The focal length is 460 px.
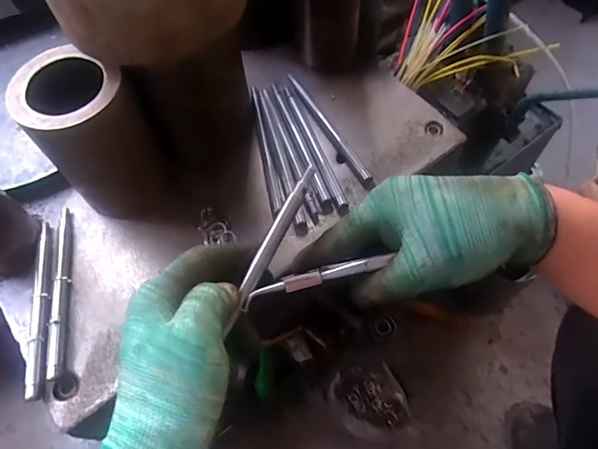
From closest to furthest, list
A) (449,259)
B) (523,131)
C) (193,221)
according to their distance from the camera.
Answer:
(449,259), (193,221), (523,131)

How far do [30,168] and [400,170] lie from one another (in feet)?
1.224

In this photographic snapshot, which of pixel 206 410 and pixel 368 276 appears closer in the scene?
pixel 206 410

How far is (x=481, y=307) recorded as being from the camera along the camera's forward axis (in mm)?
833

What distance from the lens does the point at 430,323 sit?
2.660 ft

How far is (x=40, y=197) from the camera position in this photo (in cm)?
46.8

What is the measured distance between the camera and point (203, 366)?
0.246 metres

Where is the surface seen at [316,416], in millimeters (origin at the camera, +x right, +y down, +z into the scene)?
(28, 319, 764)

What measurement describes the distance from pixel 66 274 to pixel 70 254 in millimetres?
21

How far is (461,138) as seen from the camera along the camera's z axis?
0.481 metres

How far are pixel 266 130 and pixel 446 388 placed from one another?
0.551 m

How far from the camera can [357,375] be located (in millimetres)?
779

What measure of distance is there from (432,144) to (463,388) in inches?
18.97

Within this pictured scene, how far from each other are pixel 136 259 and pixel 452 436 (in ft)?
1.933

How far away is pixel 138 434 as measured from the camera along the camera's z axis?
24.2 cm

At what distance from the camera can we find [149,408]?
0.797 feet

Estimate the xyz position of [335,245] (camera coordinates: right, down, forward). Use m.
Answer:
(0.025, 0.014, 0.318)

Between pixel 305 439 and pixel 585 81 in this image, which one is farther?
pixel 585 81

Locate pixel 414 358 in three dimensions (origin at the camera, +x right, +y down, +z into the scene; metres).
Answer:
(0.199, 0.230, 0.794)

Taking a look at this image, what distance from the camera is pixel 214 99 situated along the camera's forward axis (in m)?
0.431

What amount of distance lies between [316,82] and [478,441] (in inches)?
24.02

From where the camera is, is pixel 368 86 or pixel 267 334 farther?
pixel 267 334

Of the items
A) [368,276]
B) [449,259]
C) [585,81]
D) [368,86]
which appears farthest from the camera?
[585,81]
